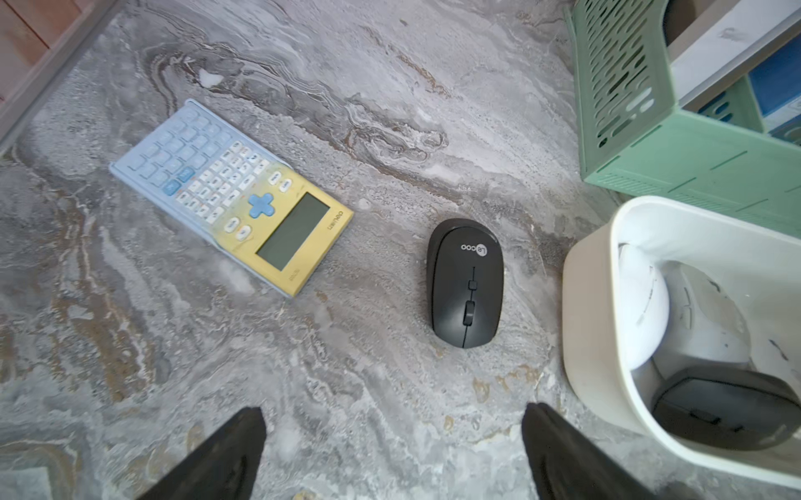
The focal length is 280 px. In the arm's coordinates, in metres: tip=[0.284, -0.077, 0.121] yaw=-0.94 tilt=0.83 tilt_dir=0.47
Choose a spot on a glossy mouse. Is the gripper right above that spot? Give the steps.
Glossy mouse: pixel (465, 257)
Going straight down, the gripper lands at: (366, 387)
Error right in the picture ≈ 0.069 m
Error up in the picture ≈ 0.084 m
Picture right, in the arm's axes = (cos(yaw), sin(yaw)) = (cos(-0.94), sin(-0.94)) = (0.590, -0.808)
Picture up, in the arm's axes = (-sin(yaw), cos(yaw)) = (0.808, 0.590)
Move = error right × picture right + error up × picture up = 0.069 × (0.590, -0.808) + 0.084 × (0.808, 0.590) = (0.109, -0.006) m
Goal = tip + move = (0.284, -0.077) + (0.109, -0.006) = (0.393, -0.083) m
Distance to move = √(0.109² + (-0.006)²) = 0.109 m
Lined up (within 0.02 m)? 0.109 ≥ 0.02, so no
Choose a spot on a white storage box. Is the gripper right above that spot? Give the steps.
White storage box: pixel (705, 243)
Going straight down, the gripper lands at: (366, 387)
Error right in the picture ≈ 0.271 m
Error up in the picture ≈ 0.101 m
Picture right, in the arm's axes = (cos(yaw), sin(yaw)) = (cos(-0.94), sin(-0.94)) = (0.590, -0.808)
Picture up, in the arm's axes = (-sin(yaw), cos(yaw)) = (0.808, 0.590)
Move = error right × picture right + error up × picture up = 0.271 × (0.590, -0.808) + 0.101 × (0.808, 0.590) = (0.241, -0.159) m
Goal = tip + move = (0.284, -0.077) + (0.241, -0.159) = (0.525, -0.236) m
Distance to move = √(0.241² + (-0.159)²) = 0.289 m
Lined up (within 0.02 m)? 0.289 ≥ 0.02, so no
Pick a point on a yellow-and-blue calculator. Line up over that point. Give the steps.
Yellow-and-blue calculator: pixel (198, 169)
Going straight down, the gripper lands at: (366, 387)
Error right in the picture ≈ -0.131 m
Error up in the picture ≈ 0.144 m
Picture right, in the arm's axes = (cos(yaw), sin(yaw)) = (cos(-0.94), sin(-0.94)) = (0.590, -0.808)
Picture up, in the arm's axes = (-sin(yaw), cos(yaw)) = (0.808, 0.590)
Move = error right × picture right + error up × picture up = -0.131 × (0.590, -0.808) + 0.144 × (0.808, 0.590) = (0.039, 0.191) m
Goal = tip + move = (0.284, -0.077) + (0.039, 0.191) = (0.323, 0.114) m
Distance to move = √(0.039² + 0.191²) = 0.195 m
Lined up before the move (within 0.02 m)? 0.195 ≥ 0.02, so no
